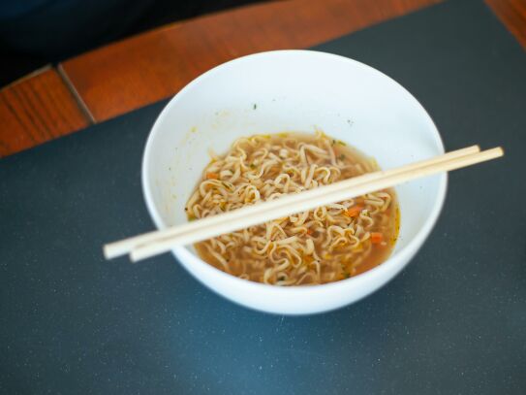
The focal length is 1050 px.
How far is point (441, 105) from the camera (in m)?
0.72
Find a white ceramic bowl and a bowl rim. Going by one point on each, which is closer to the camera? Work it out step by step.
White ceramic bowl: pixel (293, 109), depth: about 68.0 cm
Bowl rim: pixel (304, 288), depth: about 54.1 cm
Compare the depths: 54.1 < 68.0
Answer: bowl rim
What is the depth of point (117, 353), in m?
0.61
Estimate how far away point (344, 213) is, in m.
0.67
